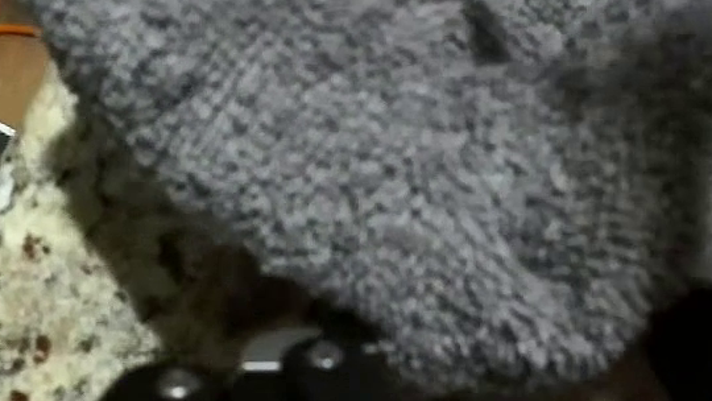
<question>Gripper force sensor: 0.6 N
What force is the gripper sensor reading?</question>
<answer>The gripper force sensor reads 0.6 N.</answer>
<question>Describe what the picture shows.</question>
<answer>A fuzzy grey cloth fills most of the view above a speckled cream and brown stone-like surface, with dark gripper parts along the bottom edge.</answer>
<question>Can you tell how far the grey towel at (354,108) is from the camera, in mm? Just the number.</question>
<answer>136</answer>
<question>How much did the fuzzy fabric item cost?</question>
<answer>The photo can't tell me what it cost.</answer>
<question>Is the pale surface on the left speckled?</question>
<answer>Yes, it is speckled.</answer>
